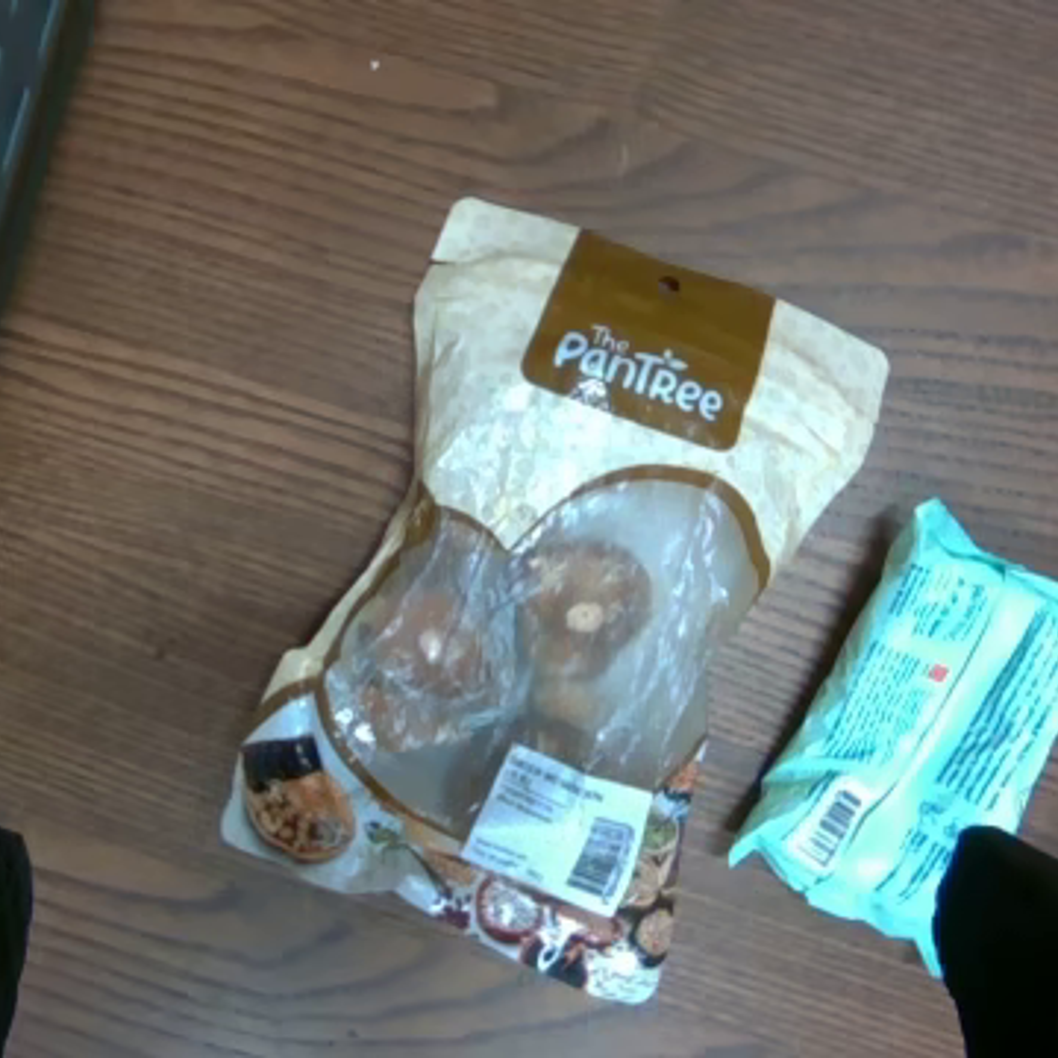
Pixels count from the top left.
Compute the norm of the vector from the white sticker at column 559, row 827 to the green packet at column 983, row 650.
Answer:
Around 138 mm.
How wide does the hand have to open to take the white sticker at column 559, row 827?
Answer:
Around 46 mm.
